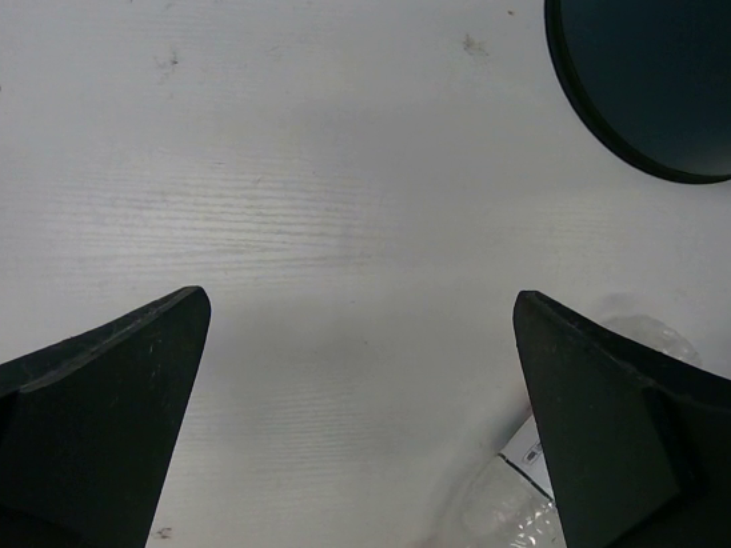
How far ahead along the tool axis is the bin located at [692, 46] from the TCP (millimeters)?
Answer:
171 mm
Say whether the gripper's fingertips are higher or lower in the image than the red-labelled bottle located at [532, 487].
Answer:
higher
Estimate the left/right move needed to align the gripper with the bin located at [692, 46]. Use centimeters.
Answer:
17.0 cm to the right
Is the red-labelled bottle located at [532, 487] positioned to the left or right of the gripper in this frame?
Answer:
right
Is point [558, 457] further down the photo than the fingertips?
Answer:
yes
